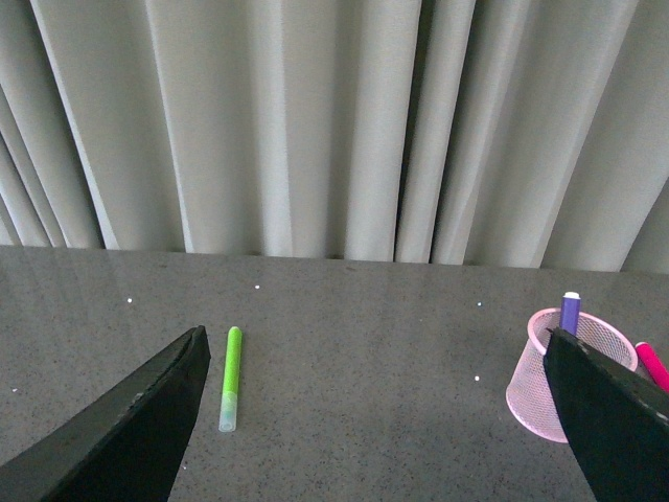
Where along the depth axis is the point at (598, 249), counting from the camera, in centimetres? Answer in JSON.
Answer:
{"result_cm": 66.7}
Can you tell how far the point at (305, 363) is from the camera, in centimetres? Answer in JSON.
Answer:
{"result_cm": 46.9}
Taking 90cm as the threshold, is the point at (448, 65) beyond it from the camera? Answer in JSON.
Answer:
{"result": false}
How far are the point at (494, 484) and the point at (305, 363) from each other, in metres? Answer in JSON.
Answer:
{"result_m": 0.218}
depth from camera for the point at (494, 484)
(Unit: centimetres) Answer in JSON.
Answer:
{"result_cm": 36.0}
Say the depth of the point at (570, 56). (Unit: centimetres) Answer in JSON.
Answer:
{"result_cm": 51.3}
